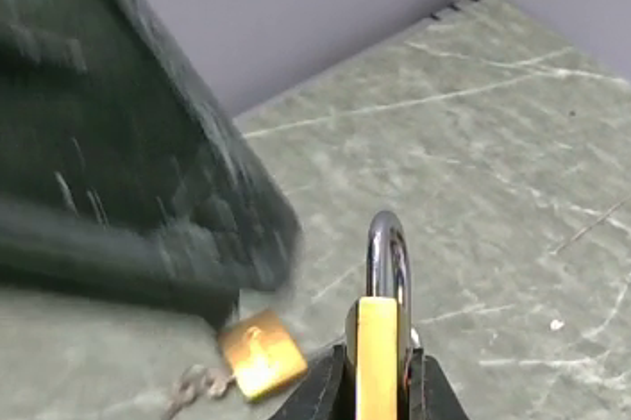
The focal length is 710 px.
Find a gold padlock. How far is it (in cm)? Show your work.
Pixel: (260, 351)
Edges: (231, 368), (292, 338)
Apparent size = sqrt((292 - 231)**2 + (368 - 338)**2) = 68 px
True size ~ 4.5 cm
Depth = focal length * true size / apparent size = 710 * 4.5 / 68 = 47.0 cm
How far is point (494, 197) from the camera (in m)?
0.59
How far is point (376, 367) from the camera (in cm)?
12.5
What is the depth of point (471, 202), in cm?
58.9
